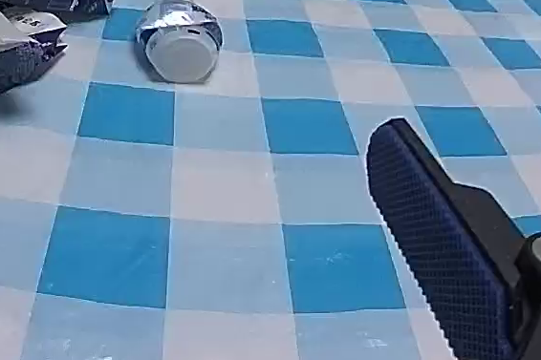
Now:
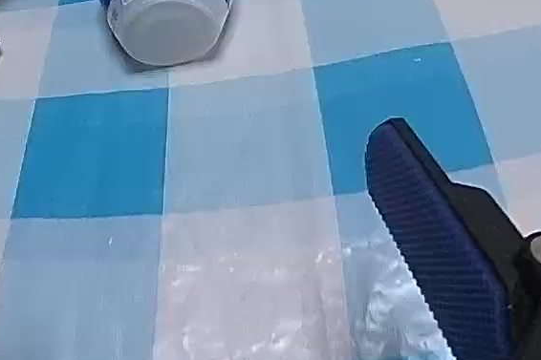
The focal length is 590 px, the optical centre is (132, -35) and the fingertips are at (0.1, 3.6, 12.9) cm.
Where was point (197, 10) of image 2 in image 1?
[206, 49]
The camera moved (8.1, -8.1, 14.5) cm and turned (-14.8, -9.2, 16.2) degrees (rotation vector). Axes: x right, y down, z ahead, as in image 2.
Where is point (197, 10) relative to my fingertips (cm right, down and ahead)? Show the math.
Match in image 1: (206, 49)
Lens distortion: small
With the camera's turn undone = (206, 49) rotated by (14.8, 9.2, -16.2) degrees = (304, -141)
Shift in y = -141 − 10 = -151 px
Pixels from centre = -141 − (-35) = -106 px
Depth = (focal length × move down − pixels from centre × move ahead) / shift = (590 × (-8.1) − (-106) × 14.5) / (-151) = (-4779 − (-1537)) / (-151) = -3242 / (-151) = 21.5 cm
Right of the camera = (x − centre x) × depth / focal length = (197 − 132) × 21.5 / 590 = 2.4 cm
Down from the camera = (y − centre y) × depth / focal length = (10 − (-35)) × 21.5 / 590 = 1.6 cm
From the fingertips = (right, down, depth) − fingertips = (2.4, 1.6, 21.5) − (0.1, 3.6, 12.9) = (2.3, -2.0, 8.6) cm
If I closed now, would that point be between the fingertips? no
